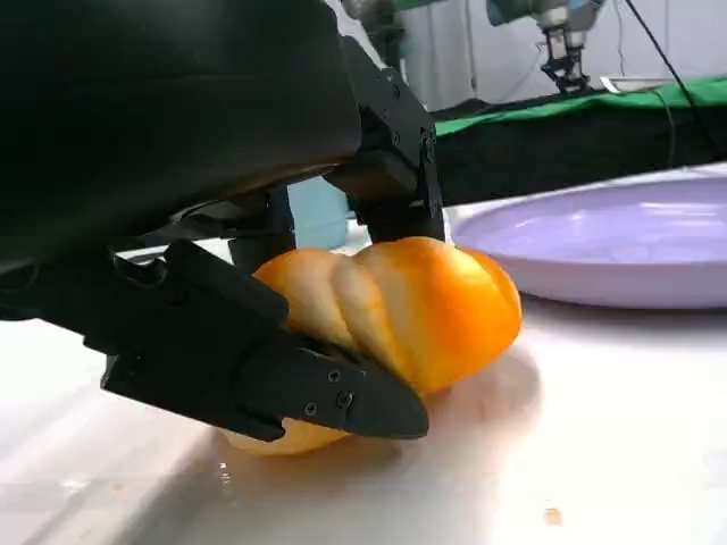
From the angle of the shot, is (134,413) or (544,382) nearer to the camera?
(544,382)

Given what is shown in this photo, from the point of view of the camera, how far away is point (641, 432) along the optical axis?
119mm

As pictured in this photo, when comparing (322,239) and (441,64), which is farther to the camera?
(441,64)

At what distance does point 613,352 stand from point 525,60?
182.3 centimetres

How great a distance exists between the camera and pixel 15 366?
0.263m

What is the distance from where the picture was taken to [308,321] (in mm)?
115

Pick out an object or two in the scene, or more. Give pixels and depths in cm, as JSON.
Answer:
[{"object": "roll", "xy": [392, 329], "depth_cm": 12.1}]

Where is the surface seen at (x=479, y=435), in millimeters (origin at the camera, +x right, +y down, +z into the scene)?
(32, 47, 130)

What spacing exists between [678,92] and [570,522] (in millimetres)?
846

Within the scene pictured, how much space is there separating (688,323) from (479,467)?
0.111m

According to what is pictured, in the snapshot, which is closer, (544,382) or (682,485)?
(682,485)

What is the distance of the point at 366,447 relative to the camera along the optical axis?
0.134 metres

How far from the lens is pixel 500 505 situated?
104 millimetres

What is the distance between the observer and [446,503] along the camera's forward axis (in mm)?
108

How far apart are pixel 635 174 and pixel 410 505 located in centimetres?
79.3

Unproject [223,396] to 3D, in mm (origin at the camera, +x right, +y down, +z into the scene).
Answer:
(-29, 24, 89)

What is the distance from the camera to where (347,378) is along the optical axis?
10.3 cm

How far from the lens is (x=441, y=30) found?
1754 millimetres
